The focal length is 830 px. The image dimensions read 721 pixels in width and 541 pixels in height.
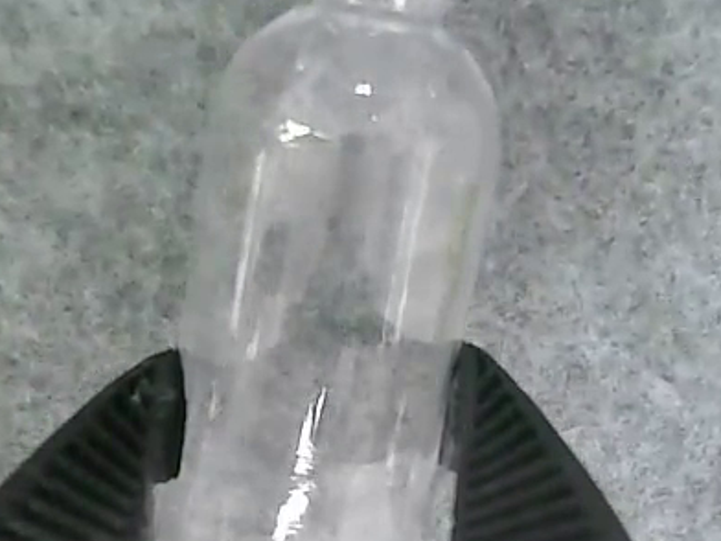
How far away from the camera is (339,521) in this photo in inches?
5.78

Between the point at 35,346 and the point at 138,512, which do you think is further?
the point at 35,346

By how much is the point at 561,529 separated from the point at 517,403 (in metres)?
0.025

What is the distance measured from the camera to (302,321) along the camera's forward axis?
0.136 metres

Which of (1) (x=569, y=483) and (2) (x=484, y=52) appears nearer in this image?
(1) (x=569, y=483)

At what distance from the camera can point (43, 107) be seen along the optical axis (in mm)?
128

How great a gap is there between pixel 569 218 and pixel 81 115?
0.287 ft

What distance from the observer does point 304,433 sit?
0.464 feet

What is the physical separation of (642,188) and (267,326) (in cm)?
7.5

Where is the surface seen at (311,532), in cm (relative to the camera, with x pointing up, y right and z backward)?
(-4.6, -0.9, -14.6)

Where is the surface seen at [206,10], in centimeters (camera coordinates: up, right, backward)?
(4.1, -2.4, -13.0)

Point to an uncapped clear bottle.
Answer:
(346, 207)

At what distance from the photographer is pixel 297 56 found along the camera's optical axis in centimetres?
12.6

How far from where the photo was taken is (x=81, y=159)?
0.131 m

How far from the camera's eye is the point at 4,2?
123 mm

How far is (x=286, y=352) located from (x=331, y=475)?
0.024 meters

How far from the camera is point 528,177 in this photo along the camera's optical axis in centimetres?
15.0

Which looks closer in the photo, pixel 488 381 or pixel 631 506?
pixel 488 381
